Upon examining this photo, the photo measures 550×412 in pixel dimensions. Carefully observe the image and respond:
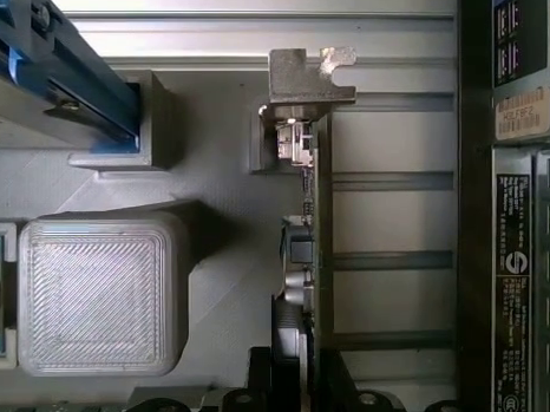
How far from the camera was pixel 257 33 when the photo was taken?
0.226 m

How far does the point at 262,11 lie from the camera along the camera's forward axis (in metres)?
0.226

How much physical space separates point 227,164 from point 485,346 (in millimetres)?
147

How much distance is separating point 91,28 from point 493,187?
206 mm

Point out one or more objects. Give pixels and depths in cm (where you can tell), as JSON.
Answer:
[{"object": "grey tray", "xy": [223, 296], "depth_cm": 22.1}, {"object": "card", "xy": [313, 236]}]

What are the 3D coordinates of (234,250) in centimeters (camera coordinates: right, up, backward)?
(-1.9, -2.1, -22.1)

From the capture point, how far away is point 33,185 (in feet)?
0.697

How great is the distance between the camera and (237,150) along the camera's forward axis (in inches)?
8.69

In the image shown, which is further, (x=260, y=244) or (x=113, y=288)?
(x=260, y=244)

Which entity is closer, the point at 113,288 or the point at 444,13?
the point at 113,288

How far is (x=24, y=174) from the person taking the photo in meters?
0.212

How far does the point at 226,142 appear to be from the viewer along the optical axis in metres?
0.220

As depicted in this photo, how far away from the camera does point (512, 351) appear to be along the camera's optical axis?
0.719 feet

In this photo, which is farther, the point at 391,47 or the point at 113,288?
the point at 391,47

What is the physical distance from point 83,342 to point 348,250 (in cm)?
16.8

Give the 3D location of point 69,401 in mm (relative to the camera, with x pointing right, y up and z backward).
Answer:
(-96, -91, -216)

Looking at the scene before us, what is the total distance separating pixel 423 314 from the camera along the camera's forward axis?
235mm

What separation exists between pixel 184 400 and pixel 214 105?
13.5 cm
